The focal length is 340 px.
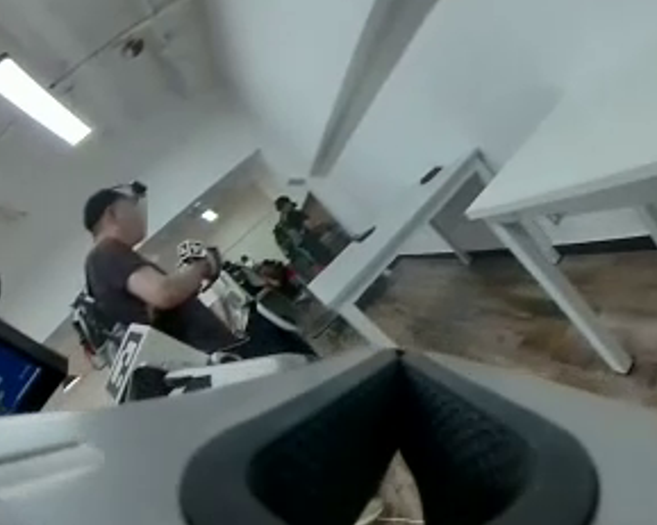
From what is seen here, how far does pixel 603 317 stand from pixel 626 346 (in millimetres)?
187

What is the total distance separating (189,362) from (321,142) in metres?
2.585

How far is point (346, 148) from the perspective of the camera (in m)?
2.685

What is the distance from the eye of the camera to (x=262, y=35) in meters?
1.991

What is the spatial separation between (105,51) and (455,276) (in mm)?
3246

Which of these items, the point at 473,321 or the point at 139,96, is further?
the point at 139,96

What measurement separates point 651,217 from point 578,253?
22.55 inches

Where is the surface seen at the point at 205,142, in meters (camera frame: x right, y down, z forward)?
(-1.456, -1.329, 3.786)

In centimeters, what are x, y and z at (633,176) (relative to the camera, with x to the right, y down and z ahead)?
(41.1, -10.1, 34.1)

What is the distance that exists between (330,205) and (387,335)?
197.9cm

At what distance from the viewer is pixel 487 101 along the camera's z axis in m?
1.150

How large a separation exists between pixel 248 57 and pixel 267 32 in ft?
2.222

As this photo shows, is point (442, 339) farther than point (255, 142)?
No

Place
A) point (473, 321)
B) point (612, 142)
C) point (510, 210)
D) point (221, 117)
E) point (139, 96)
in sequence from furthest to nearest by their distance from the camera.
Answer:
point (221, 117)
point (139, 96)
point (473, 321)
point (510, 210)
point (612, 142)

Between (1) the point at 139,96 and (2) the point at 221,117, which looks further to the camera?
(2) the point at 221,117

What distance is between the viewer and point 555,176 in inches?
20.53

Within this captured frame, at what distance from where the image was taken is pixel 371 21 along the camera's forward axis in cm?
115.9

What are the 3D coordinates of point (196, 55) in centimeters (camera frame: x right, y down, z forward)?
(-141.8, -199.1, 303.1)

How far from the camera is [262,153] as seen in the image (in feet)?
13.223

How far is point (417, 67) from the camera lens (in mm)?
1321

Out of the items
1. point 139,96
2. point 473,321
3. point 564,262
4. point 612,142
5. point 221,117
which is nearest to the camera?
point 612,142

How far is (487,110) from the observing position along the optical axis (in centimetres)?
119.0

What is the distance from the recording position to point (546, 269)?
0.773 meters
